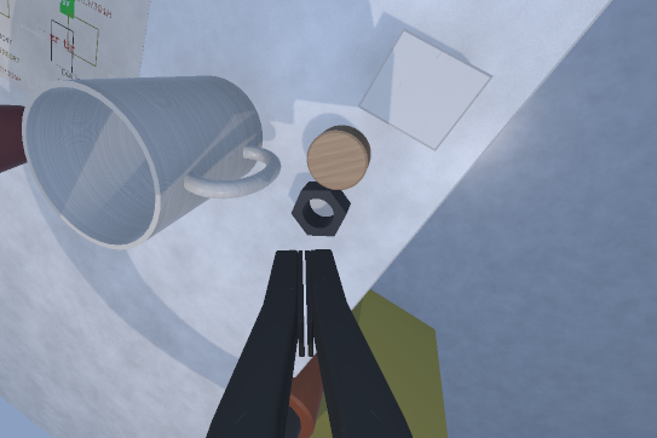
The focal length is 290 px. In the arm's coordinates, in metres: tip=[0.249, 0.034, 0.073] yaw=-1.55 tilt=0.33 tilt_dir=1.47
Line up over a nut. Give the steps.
Nut: pixel (317, 220)
Spot straight below the gripper: (346, 182)
Gap right in the image ≈ -0.025 m
Gap up in the image ≈ -0.040 m
Image right, in the arm's axes = (cos(yaw), sin(yaw)) = (cos(-1.55), sin(-1.55)) = (0.021, -1.000)
Image up, in the arm's axes = (-sin(yaw), cos(yaw)) = (1.000, 0.021)
Move = gap right × image right + gap up × image up = -0.025 × (0.021, -1.000) + (-0.040) × (1.000, 0.021) = (-0.041, 0.024) m
New position = tip + move = (0.249, 0.034) + (-0.041, 0.024) = (0.208, 0.058) m
Length of the move = √((-0.041)² + 0.024²) = 0.048 m
Lined up already (within 0.02 m)? 0.048 ≥ 0.02, so no
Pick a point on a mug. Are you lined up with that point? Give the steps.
Mug: pixel (114, 166)
Spot straight below the gripper: (346, 182)
Gap right in the image ≈ -0.159 m
Gap up in the image ≈ 0.013 m
Image right, in the arm's axes = (cos(yaw), sin(yaw)) = (cos(-1.55), sin(-1.55)) = (0.021, -1.000)
Image up, in the arm's axes = (-sin(yaw), cos(yaw)) = (1.000, 0.021)
Move = gap right × image right + gap up × image up = -0.159 × (0.021, -1.000) + 0.013 × (1.000, 0.021) = (0.010, 0.159) m
New position = tip + move = (0.249, 0.034) + (0.010, 0.159) = (0.259, 0.193) m
Length of the move = √(0.010² + 0.159²) = 0.159 m
Lined up (within 0.02 m)? 0.159 ≥ 0.02, so no
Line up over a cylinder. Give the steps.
Cylinder: pixel (339, 157)
Spot straight below the gripper: (346, 182)
Gap right in the image ≈ -0.006 m
Gap up in the image ≈ 0.017 m
Image right, in the arm's axes = (cos(yaw), sin(yaw)) = (cos(-1.55), sin(-1.55)) = (0.021, -1.000)
Image up, in the arm's axes = (-sin(yaw), cos(yaw)) = (1.000, 0.021)
Move = gap right × image right + gap up × image up = -0.006 × (0.021, -1.000) + 0.017 × (1.000, 0.021) = (0.017, 0.006) m
New position = tip + move = (0.249, 0.034) + (0.017, 0.006) = (0.266, 0.040) m
Length of the move = √(0.017² + 0.006²) = 0.018 m
Lined up already (within 0.02 m)? 0.018 < 0.02, so yes
